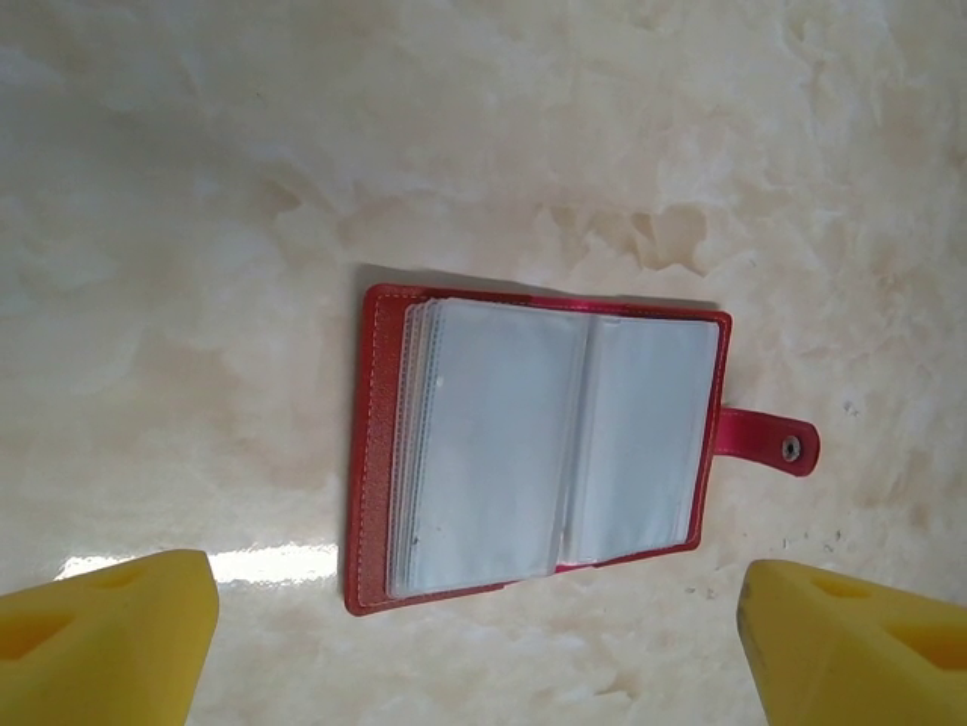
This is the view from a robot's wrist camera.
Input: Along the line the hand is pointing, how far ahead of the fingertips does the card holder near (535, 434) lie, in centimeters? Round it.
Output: 11 centimeters along the approach axis.
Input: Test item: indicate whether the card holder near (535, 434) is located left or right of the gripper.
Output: I'm going with right.
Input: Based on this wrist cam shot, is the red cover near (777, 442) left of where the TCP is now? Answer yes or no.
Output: no
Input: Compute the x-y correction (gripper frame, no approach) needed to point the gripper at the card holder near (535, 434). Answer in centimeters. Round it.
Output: You'd move 2 centimeters right and 4 centimeters down.
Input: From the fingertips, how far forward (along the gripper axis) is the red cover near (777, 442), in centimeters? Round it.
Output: 13 centimeters along the approach axis.
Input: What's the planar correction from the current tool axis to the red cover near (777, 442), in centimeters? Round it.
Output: Shift 12 centimeters right and 6 centimeters down.
